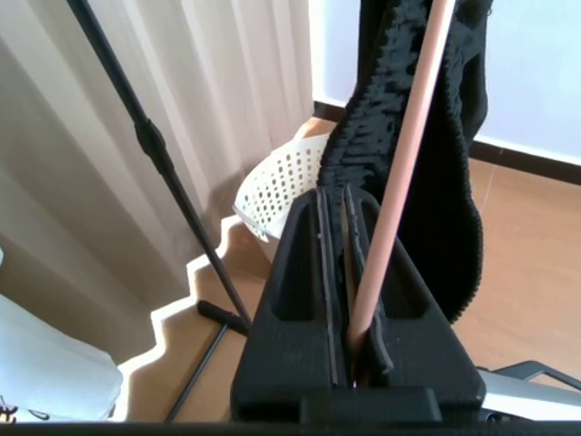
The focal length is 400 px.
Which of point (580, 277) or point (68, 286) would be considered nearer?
point (68, 286)

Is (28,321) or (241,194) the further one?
(241,194)

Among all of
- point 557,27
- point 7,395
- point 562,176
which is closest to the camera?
point 7,395

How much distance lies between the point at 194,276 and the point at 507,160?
1245mm

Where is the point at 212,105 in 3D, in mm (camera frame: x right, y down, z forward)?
(-222, -320, 1129)

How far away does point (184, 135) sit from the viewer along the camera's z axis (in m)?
1.06

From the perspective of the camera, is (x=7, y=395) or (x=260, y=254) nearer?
(x=7, y=395)

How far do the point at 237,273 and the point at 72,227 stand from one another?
60.2 centimetres

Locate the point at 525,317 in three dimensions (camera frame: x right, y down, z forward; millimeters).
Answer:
(706, 300, 1140)

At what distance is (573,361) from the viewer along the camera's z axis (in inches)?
41.21

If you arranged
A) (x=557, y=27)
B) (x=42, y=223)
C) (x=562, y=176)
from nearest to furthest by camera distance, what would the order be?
(x=42, y=223), (x=557, y=27), (x=562, y=176)

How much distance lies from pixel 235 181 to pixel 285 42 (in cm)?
52.1

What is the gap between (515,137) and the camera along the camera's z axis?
1.40 m

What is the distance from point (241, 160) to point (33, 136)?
749 millimetres

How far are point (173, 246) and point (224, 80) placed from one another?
0.53 meters

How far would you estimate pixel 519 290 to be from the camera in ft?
3.92

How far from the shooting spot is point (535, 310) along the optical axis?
1147mm

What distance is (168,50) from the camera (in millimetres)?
910

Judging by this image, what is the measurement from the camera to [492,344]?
1.11 m

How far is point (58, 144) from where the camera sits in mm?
725

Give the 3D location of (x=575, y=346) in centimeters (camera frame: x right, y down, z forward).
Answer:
(80.8, 36.6, 106.9)

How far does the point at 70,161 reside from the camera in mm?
762

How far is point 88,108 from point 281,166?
0.61 m
